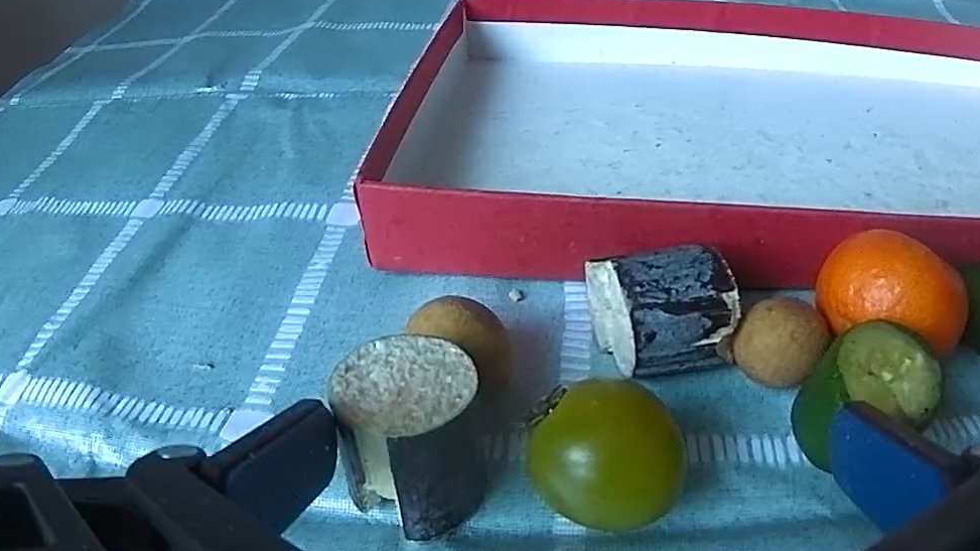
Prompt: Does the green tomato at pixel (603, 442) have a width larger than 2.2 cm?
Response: Yes

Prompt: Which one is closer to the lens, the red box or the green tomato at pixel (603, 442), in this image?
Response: The green tomato

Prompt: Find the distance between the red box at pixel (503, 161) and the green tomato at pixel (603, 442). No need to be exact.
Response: 16 cm

